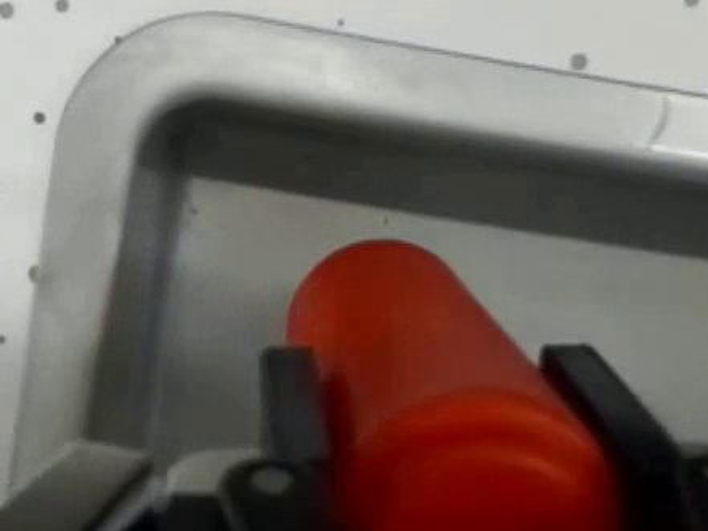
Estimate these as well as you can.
Prompt: Pixel [683, 472] and pixel [124, 186]: which of them is farther from the lens? Return JSON.
Response: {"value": "pixel [124, 186]"}

Prompt: Pixel [231, 289] and pixel [699, 493]: which of them is farther from the lens? Return JSON.
Response: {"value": "pixel [231, 289]"}

Prompt: Pixel [599, 419] and pixel [238, 47]: which of them is farther from the lens? Return JSON.
Response: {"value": "pixel [238, 47]"}

